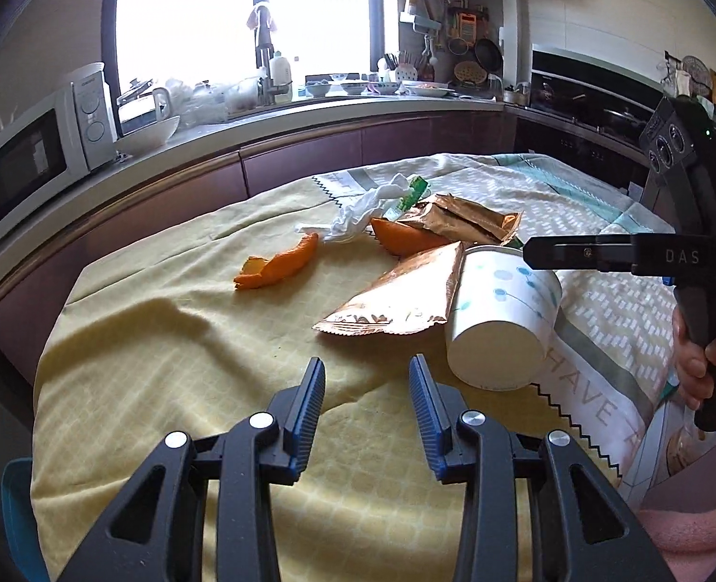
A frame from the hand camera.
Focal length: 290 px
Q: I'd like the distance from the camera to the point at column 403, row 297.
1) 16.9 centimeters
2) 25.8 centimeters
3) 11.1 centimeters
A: 1
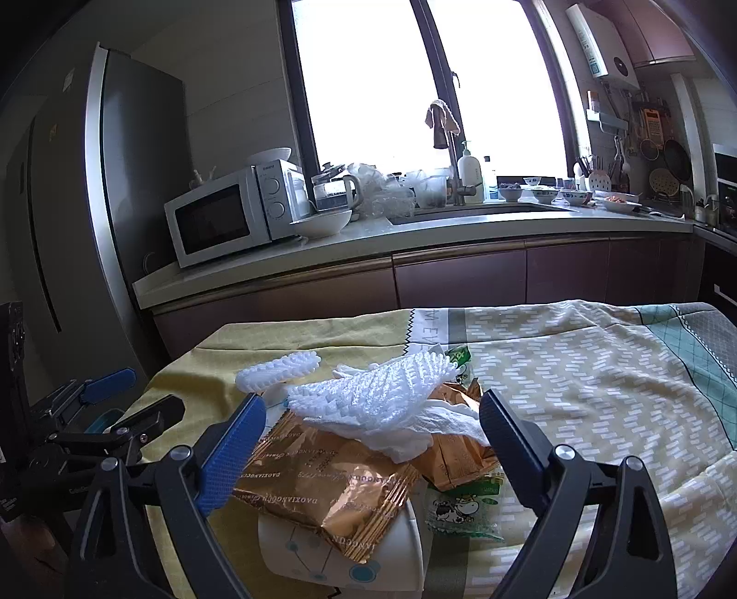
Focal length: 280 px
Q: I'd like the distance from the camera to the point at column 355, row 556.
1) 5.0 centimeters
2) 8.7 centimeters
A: 2
